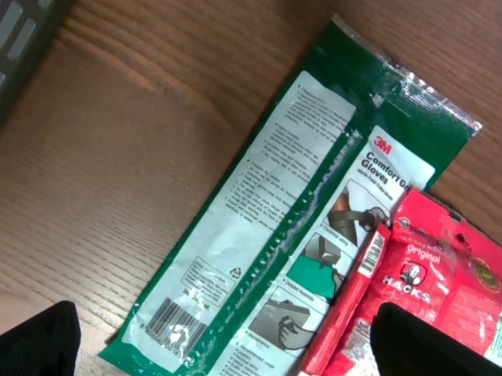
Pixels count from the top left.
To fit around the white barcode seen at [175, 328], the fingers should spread 3.7 cm.
